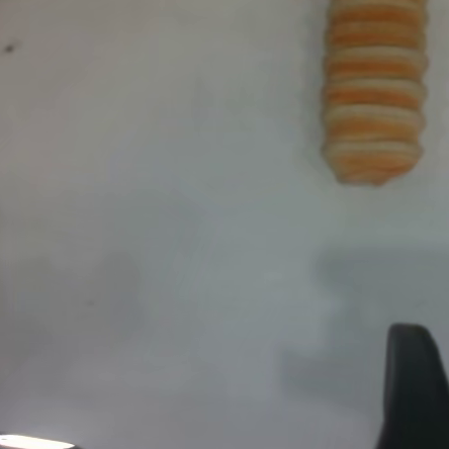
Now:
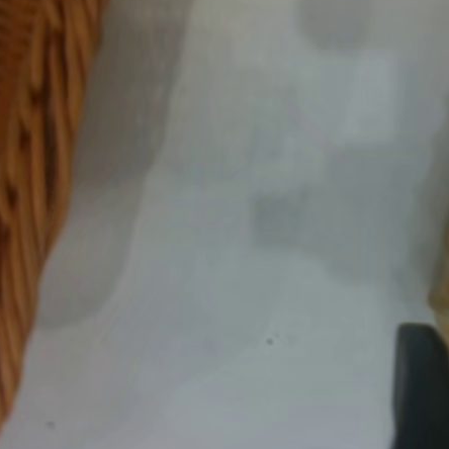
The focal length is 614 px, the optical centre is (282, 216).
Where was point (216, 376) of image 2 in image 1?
[201, 246]
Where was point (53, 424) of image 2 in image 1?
[93, 305]
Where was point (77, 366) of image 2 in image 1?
[106, 257]
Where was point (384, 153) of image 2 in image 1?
[277, 79]
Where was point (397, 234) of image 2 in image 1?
[297, 127]
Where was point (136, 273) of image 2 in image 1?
[138, 184]
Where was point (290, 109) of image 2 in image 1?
[216, 65]
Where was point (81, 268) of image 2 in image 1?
[102, 187]
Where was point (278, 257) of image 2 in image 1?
[226, 156]
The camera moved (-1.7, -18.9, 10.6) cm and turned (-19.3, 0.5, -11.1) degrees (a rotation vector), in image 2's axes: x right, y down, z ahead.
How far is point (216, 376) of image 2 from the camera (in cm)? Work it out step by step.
Match in image 1: (201, 246)
Lens distortion: small
With the camera's turn undone = (201, 246) rotated by (19.3, -0.5, 11.1) degrees = (208, 17)
Disparity in y = 17 - 376 = -359 px
Pixels from centre = 17 - 216 = -199 px
Depth = (focal length * move down - pixels from centre * move ahead) / disparity = (614 * (-18.9) - (-199) * 10.6) / (-359) = (-11604.6 - (-2109.4)) / (-359) = -9495.2 / (-359) = 26.4 cm
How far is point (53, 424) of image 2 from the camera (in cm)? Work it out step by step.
Match in image 1: (93, 305)
Lens distortion: small
With the camera's turn undone = (93, 305) rotated by (19.3, -0.5, 11.1) degrees = (90, 57)
Disparity in y = 57 - 424 = -367 px
Pixels from centre = 57 - 216 = -159 px
Depth = (focal length * move down - pixels from centre * move ahead) / disparity = (614 * (-18.9) - (-159) * 10.6) / (-367) = (-11604.6 - (-1685.4)) / (-367) = -9919.2 / (-367) = 27.0 cm
